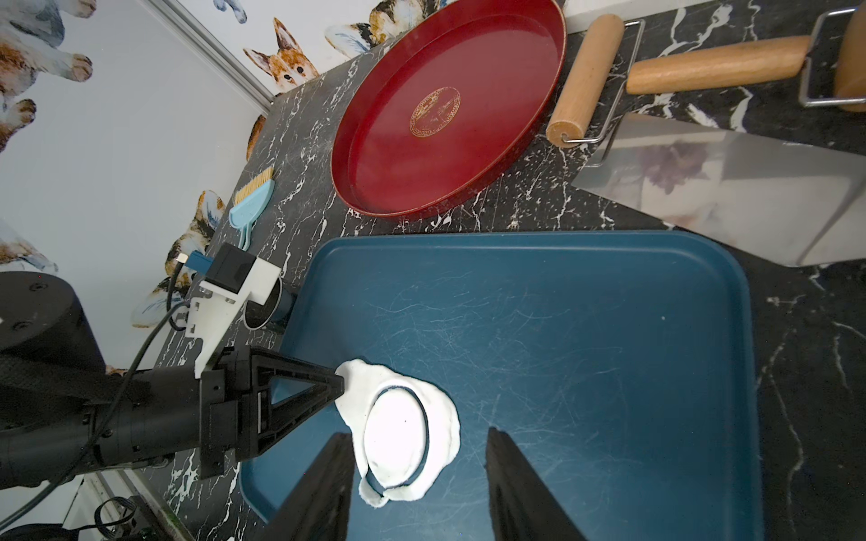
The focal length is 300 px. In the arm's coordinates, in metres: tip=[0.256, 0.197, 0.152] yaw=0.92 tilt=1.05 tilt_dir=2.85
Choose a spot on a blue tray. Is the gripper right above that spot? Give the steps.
Blue tray: pixel (582, 339)
Going straight down, the gripper lands at: (526, 447)
Gap right in the image: about 0.045 m
Gap up in the image: about 0.060 m
Image right, in the arm's axes = (cos(yaw), sin(yaw)) = (cos(0.92), sin(0.92)) = (0.606, 0.796)
Image up, in the arm's axes = (-sin(yaw), cos(yaw)) = (-0.796, 0.606)
Move = gap right * image right + gap up * image up = 0.045 * (0.606, 0.796) + 0.060 * (-0.796, 0.606) = (-0.020, 0.072) m
Goal = tip + move = (0.256, 0.197) + (-0.020, 0.072) = (0.236, 0.269) m
Length of the move = sqrt((-0.020)^2 + 0.072^2) = 0.075 m
Lined up (within 0.02 m)? 0.075 >= 0.02, so no
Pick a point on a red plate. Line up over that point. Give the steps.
Red plate: pixel (446, 107)
Going straight down, the gripper lands at: (526, 447)
Gap right in the image: about -0.044 m
Gap up in the image: about 0.341 m
Image right, in the arm's axes = (cos(yaw), sin(yaw)) = (cos(0.92), sin(0.92)) = (0.606, 0.796)
Image up, in the arm's axes = (-sin(yaw), cos(yaw)) = (-0.796, 0.606)
Move = gap right * image right + gap up * image up = -0.044 * (0.606, 0.796) + 0.341 * (-0.796, 0.606) = (-0.298, 0.172) m
Goal = tip + move = (0.256, 0.197) + (-0.298, 0.172) = (-0.042, 0.369) m
Length of the move = sqrt((-0.298)^2 + 0.172^2) = 0.344 m
Lined up to begin with (within 0.02 m)? 0.344 >= 0.02, so no
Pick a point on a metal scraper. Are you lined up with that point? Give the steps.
Metal scraper: pixel (771, 196)
Going straight down, the gripper lands at: (526, 447)
Gap right in the image: about 0.162 m
Gap up in the image: about 0.126 m
Image right, in the arm's axes = (cos(yaw), sin(yaw)) = (cos(0.92), sin(0.92)) = (0.606, 0.796)
Image up, in the arm's axes = (-sin(yaw), cos(yaw)) = (-0.796, 0.606)
Move = gap right * image right + gap up * image up = 0.162 * (0.606, 0.796) + 0.126 * (-0.796, 0.606) = (-0.002, 0.205) m
Goal = tip + move = (0.256, 0.197) + (-0.002, 0.205) = (0.254, 0.402) m
Length of the move = sqrt((-0.002)^2 + 0.205^2) = 0.205 m
Lined up (within 0.02 m)? 0.205 >= 0.02, so no
